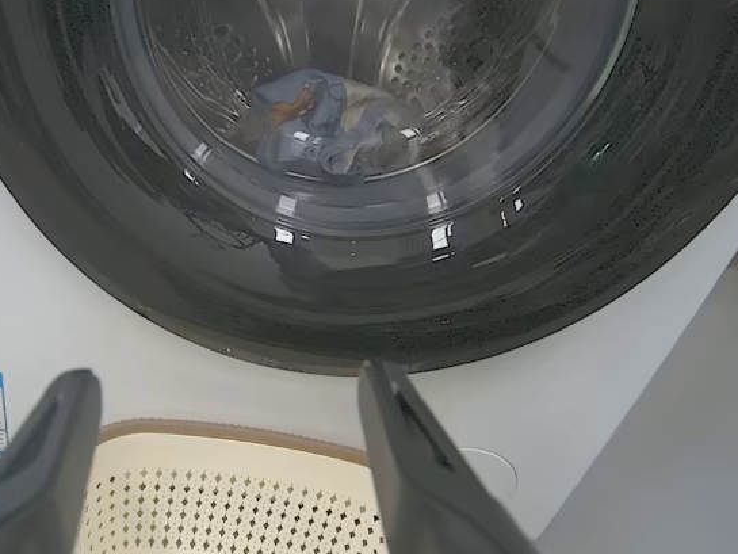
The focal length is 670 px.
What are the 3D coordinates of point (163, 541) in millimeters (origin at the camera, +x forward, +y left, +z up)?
(535, 172, -225)

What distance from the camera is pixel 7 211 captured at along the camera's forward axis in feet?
1.330

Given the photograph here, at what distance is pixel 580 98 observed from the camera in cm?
40.5

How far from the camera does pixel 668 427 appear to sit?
34.69 inches

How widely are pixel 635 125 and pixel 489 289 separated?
0.125 meters

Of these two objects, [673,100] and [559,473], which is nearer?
[673,100]

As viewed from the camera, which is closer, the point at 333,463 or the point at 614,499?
the point at 333,463

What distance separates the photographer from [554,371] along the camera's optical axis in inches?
20.94

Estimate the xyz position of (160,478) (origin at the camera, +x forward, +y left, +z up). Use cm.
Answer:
(51.0, 16.6, -16.4)

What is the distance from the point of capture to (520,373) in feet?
1.734

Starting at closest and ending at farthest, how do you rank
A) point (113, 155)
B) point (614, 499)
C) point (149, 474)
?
point (113, 155)
point (149, 474)
point (614, 499)

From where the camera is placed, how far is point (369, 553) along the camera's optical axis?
535 mm

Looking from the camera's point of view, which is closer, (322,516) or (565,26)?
(565,26)

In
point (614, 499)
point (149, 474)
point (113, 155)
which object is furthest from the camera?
point (614, 499)

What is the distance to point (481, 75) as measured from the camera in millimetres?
424

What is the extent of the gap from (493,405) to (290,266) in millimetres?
216

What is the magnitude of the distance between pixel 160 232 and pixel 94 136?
7.2cm

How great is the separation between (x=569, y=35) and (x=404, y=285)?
0.575 ft

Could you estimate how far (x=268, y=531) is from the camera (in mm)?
551

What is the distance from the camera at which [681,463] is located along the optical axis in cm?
83.1

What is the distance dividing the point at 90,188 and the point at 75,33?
0.296 feet

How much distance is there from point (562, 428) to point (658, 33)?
31.8 centimetres

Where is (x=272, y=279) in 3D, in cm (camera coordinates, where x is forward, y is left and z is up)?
(43.0, 6.3, -0.3)
